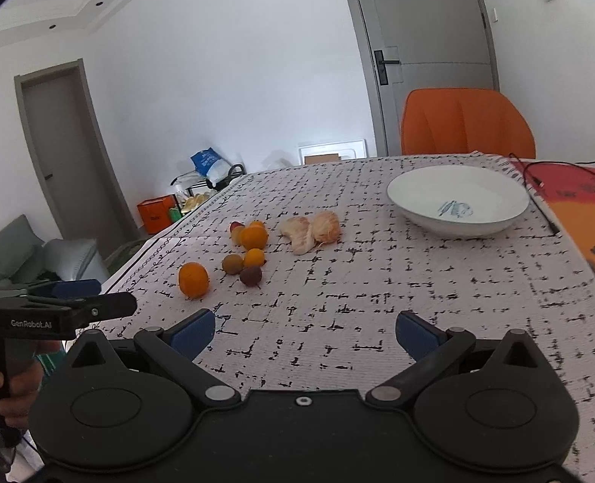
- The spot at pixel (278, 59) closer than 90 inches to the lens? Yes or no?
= yes
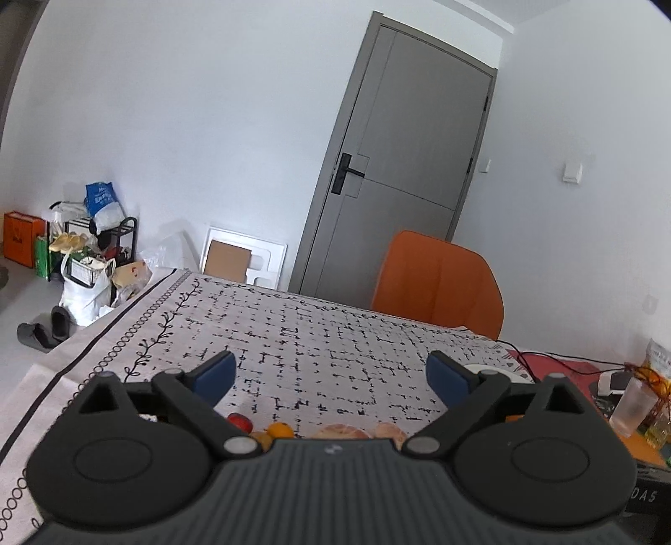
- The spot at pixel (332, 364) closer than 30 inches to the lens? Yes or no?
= yes
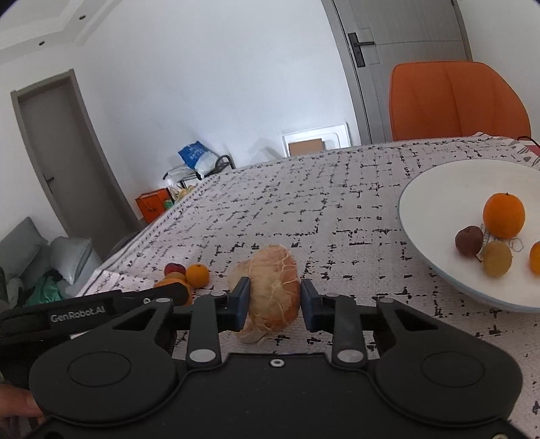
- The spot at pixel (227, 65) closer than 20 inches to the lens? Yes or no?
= no
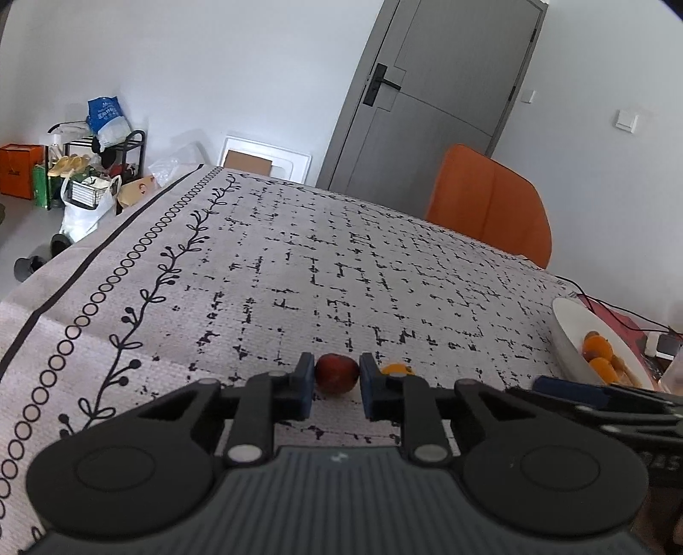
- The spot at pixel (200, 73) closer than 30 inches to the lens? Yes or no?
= no
